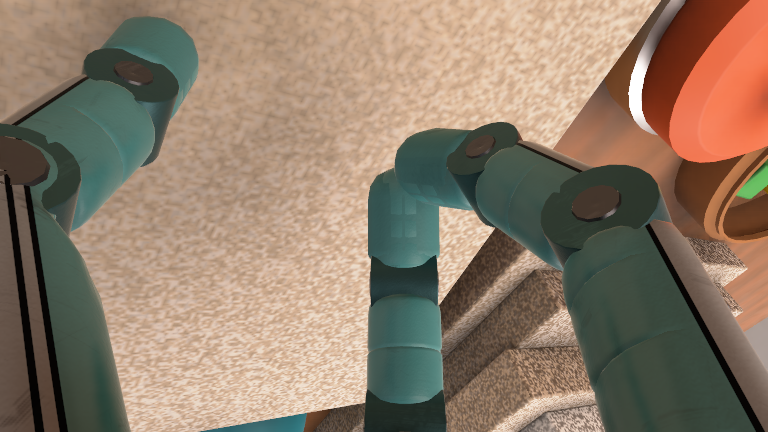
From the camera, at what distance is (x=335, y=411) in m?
0.45

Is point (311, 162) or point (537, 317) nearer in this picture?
point (311, 162)

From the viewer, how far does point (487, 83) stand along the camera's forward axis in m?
0.18

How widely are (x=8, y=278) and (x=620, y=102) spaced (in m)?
0.25

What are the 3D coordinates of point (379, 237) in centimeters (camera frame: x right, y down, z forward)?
(-0.1, 0.5, 13.5)

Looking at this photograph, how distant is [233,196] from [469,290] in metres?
0.19

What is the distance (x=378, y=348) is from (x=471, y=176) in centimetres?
4.8

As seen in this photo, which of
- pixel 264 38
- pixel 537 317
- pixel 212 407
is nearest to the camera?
pixel 264 38

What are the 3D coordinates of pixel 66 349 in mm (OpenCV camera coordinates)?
(-35, 15, 58)

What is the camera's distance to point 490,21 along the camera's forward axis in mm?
165

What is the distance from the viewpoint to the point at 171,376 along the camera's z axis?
257mm

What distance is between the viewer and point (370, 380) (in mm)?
126

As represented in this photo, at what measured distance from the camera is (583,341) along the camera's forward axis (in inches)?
2.86

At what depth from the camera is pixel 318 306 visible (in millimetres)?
254

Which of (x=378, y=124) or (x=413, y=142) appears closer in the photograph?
(x=413, y=142)

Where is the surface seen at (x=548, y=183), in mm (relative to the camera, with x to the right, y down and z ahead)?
(29, -6, 93)

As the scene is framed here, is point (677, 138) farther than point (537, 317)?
No

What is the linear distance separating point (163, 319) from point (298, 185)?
8.8cm

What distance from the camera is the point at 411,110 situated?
0.594 ft

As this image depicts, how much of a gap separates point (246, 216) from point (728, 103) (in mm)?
191

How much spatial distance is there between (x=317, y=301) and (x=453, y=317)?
125 millimetres

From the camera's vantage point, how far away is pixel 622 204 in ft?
0.26

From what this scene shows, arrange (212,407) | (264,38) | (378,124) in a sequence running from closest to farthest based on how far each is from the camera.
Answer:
(264,38) → (378,124) → (212,407)
